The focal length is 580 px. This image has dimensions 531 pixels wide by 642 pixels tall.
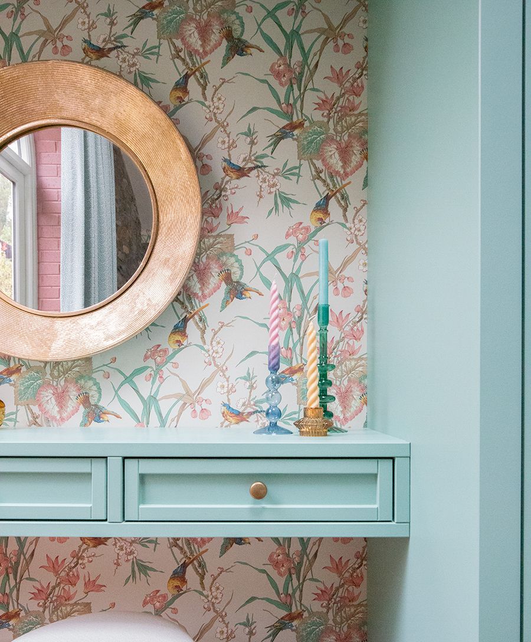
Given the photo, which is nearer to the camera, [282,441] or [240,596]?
[282,441]

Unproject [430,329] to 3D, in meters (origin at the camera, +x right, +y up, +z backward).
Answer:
(0.32, -0.02, -1.13)

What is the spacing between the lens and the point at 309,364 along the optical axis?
1448 mm

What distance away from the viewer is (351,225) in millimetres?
1717

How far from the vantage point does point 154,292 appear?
5.35 ft

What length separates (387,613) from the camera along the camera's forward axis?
57.3 inches

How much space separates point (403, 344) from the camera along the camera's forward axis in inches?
52.1

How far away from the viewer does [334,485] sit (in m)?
1.29

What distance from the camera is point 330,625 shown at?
170 centimetres

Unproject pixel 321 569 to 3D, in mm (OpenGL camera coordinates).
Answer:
(163, -727, -1702)

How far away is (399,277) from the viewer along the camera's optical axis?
4.53 feet

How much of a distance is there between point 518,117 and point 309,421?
0.82 metres

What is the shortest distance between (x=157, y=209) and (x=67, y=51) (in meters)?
0.54

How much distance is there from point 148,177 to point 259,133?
1.14 feet

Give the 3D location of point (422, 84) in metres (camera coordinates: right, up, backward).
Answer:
(0.32, 0.49, -1.20)

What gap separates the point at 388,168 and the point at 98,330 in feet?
2.93

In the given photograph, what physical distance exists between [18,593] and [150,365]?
0.76 meters

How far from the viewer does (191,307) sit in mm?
1694

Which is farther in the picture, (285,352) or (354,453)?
(285,352)

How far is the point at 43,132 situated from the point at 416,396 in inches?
48.7

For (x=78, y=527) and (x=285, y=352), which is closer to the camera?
(x=78, y=527)
